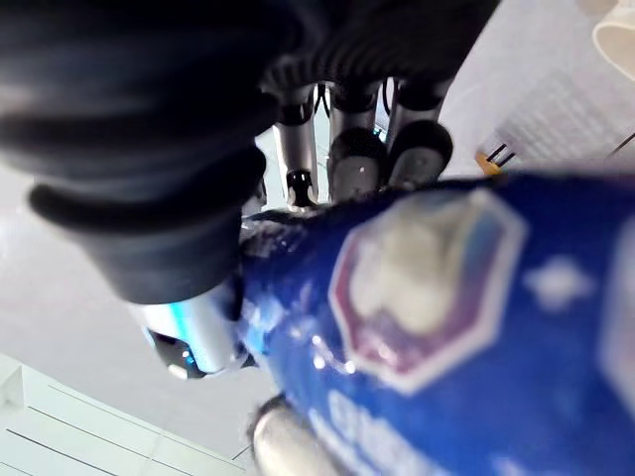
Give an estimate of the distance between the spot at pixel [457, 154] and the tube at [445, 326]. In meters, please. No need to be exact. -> ~0.61m
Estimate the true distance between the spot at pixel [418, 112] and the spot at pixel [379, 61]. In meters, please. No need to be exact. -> It's about 0.04m.
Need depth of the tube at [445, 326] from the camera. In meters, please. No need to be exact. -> I'd say 0.05m.
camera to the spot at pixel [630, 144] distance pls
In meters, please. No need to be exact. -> About 0.50m.
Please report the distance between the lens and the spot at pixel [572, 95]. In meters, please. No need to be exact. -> The spot at pixel [572, 95] sits about 0.48m away.
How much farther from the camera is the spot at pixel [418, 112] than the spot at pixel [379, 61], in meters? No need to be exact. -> Something like 0.03m.
